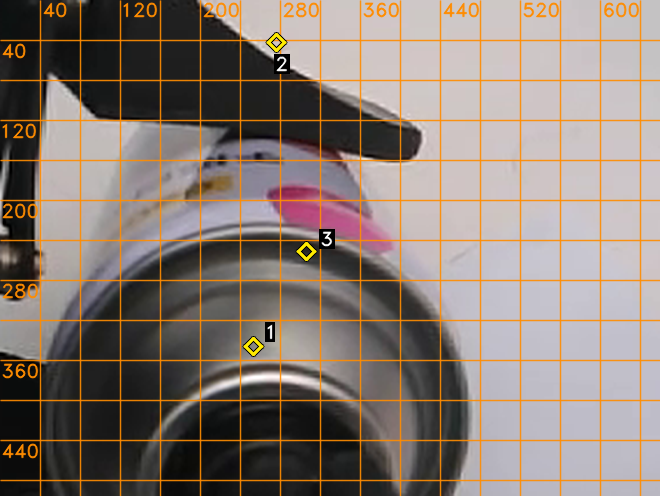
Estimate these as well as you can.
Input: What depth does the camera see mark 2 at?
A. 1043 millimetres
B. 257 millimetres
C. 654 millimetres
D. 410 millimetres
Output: D
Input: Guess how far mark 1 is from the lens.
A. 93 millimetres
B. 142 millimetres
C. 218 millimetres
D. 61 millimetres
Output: B
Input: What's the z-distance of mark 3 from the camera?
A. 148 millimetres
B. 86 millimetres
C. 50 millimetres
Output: A
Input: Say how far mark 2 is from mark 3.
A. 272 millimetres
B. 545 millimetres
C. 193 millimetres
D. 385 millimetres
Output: A
